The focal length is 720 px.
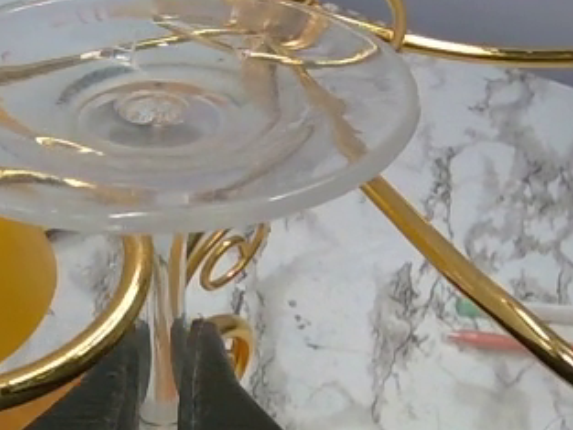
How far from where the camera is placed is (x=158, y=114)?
106 mm

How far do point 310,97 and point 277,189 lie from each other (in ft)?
0.09

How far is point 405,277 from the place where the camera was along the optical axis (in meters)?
0.54

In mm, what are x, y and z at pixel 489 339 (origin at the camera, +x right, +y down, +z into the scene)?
(138, 86, 508)

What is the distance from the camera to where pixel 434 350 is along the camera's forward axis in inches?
19.67

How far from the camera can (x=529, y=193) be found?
0.62 metres

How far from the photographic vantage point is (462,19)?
774 mm

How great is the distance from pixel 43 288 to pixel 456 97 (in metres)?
0.52

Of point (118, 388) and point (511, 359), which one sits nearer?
point (118, 388)

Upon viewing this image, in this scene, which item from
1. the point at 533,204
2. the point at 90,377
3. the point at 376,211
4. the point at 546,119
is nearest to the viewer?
the point at 90,377

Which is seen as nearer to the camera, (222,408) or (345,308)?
(222,408)

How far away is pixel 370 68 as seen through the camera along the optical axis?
0.394 ft

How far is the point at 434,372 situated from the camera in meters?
0.49

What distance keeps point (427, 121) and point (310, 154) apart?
1.899 feet

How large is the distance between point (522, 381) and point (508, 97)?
1.009 feet

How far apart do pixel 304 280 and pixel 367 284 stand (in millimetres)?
46

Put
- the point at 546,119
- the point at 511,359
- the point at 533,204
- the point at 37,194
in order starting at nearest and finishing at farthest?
the point at 37,194 < the point at 511,359 < the point at 533,204 < the point at 546,119

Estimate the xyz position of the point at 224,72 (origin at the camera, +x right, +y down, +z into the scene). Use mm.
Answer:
(-10, -23, 118)

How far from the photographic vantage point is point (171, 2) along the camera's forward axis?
0.13 metres

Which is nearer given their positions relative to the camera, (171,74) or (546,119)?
(171,74)

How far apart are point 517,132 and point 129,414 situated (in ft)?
2.06

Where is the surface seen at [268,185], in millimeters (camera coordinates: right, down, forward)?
(-3, -4, 93)

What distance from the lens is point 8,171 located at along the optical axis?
89 millimetres
